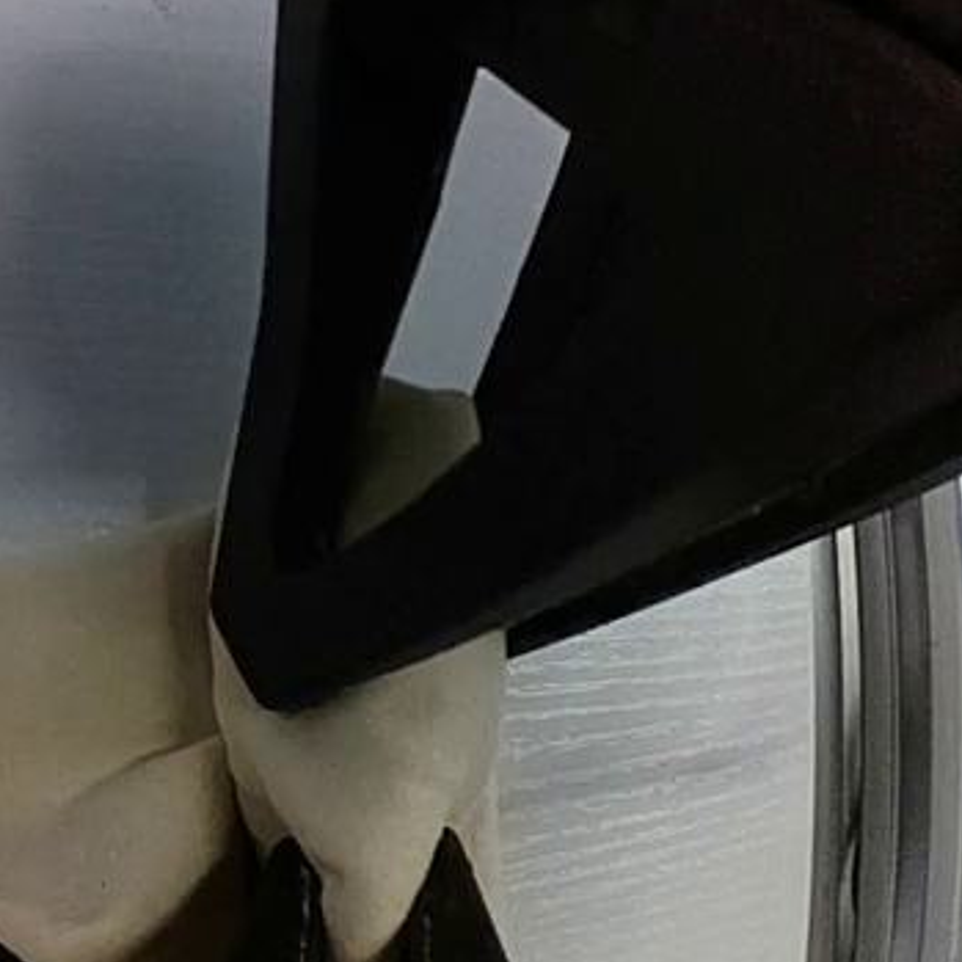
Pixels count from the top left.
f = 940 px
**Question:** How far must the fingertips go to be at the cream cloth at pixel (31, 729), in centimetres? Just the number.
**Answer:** 4.0

